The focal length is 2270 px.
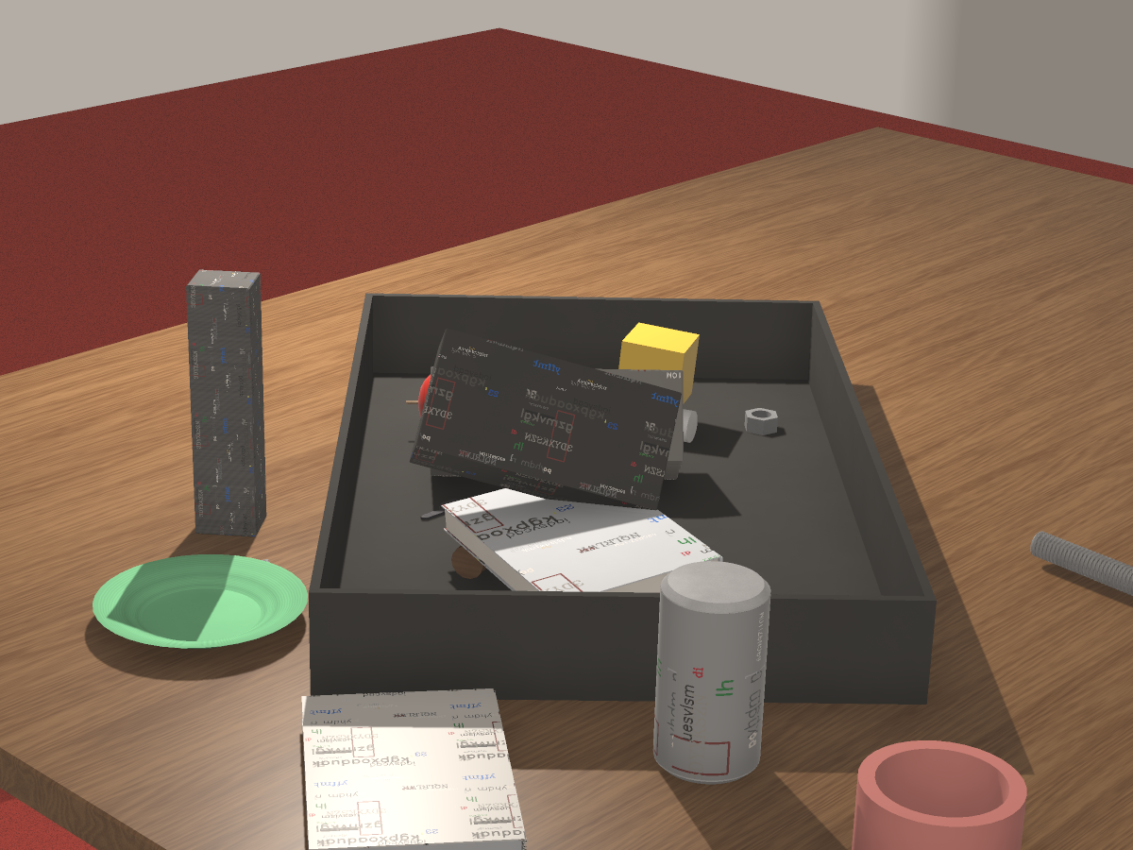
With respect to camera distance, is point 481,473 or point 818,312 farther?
point 818,312

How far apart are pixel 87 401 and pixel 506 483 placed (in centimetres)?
48.9

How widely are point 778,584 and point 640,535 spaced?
124 millimetres

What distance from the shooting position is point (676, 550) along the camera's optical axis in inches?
61.00

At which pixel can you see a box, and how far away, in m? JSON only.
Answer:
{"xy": [227, 401], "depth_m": 1.656}

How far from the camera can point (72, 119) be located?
6495 millimetres

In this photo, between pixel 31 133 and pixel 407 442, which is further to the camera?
pixel 31 133

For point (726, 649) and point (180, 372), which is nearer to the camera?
point (726, 649)

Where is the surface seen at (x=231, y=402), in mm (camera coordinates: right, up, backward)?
(-244, 16, -1656)

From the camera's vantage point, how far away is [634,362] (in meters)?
1.87

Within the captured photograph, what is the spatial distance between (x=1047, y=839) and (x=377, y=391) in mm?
829

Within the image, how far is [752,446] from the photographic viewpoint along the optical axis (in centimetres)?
187.9

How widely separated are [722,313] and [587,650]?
2.000 ft

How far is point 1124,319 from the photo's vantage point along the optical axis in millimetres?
2217

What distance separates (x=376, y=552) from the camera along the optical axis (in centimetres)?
166.8

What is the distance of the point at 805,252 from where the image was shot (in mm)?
2395

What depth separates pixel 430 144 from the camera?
6.33 metres

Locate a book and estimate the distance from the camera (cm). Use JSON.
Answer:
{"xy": [409, 773], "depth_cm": 134.9}

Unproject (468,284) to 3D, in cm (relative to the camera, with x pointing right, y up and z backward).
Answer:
(-9.7, 14.0, -226.6)
